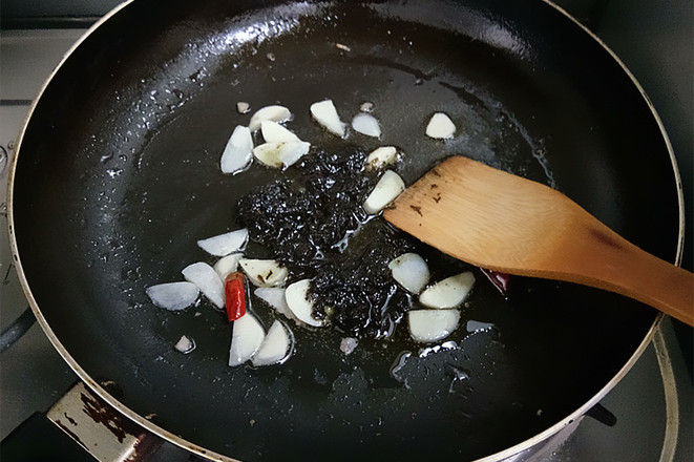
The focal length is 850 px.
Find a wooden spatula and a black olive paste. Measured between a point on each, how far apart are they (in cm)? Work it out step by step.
Wooden spatula: pixel (533, 234), depth: about 38.5 cm
Black olive paste: pixel (324, 237), depth: about 40.4 cm
Offset across the image: about 9.5 cm
Depth offset = 40.4 - 38.5 = 1.9 cm
Total distance = sqrt(offset across the image^2 + depth offset^2) = sqrt(9.5^2 + 1.9^2) = 9.7 cm
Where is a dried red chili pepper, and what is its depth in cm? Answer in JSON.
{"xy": [234, 295], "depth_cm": 38.8}
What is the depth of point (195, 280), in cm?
39.8
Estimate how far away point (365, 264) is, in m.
0.397
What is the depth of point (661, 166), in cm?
40.4
